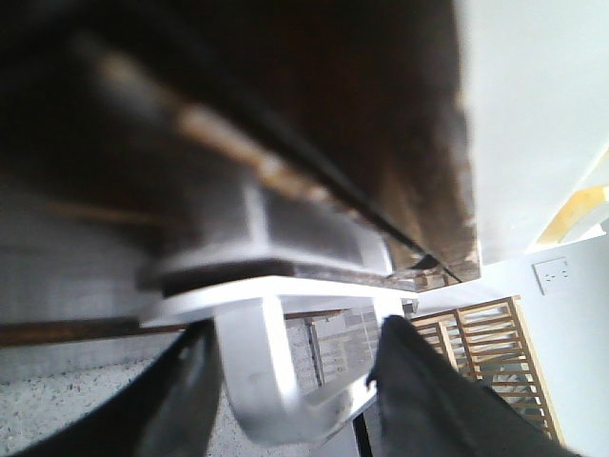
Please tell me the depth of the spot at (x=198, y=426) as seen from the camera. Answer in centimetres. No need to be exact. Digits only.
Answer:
8
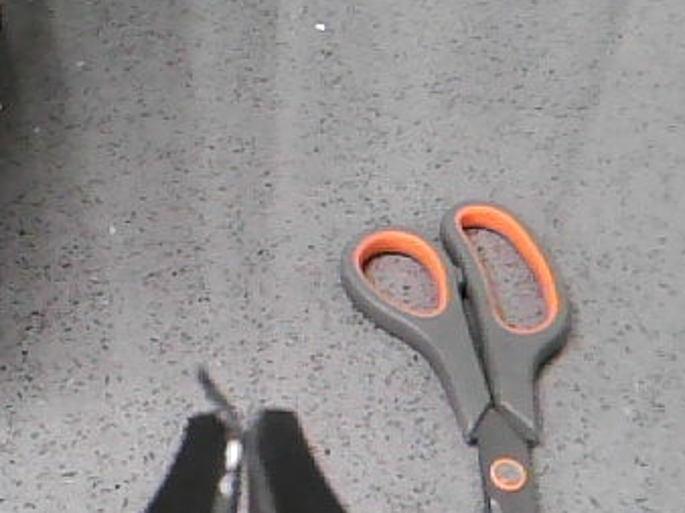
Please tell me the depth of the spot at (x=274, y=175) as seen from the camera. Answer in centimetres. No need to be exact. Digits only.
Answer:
41
